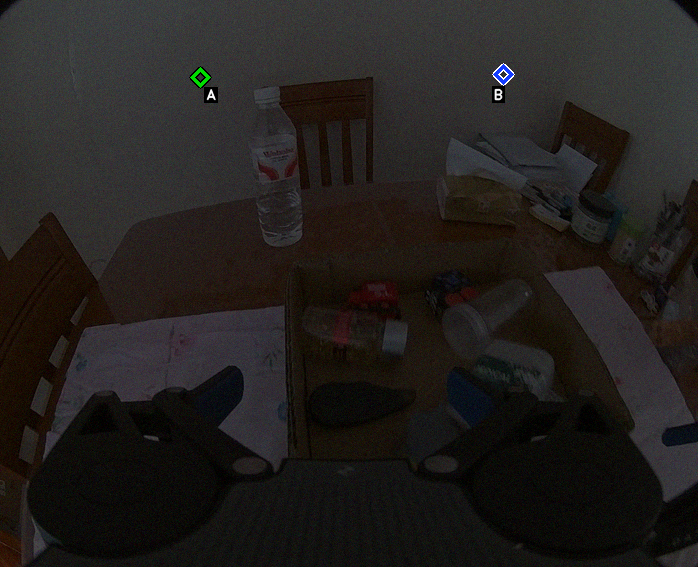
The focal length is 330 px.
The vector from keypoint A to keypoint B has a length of one thousand one hundred sixty millimetres.
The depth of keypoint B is nine hundred eighty-one millimetres.
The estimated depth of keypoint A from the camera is eight hundred sixty-seven millimetres.
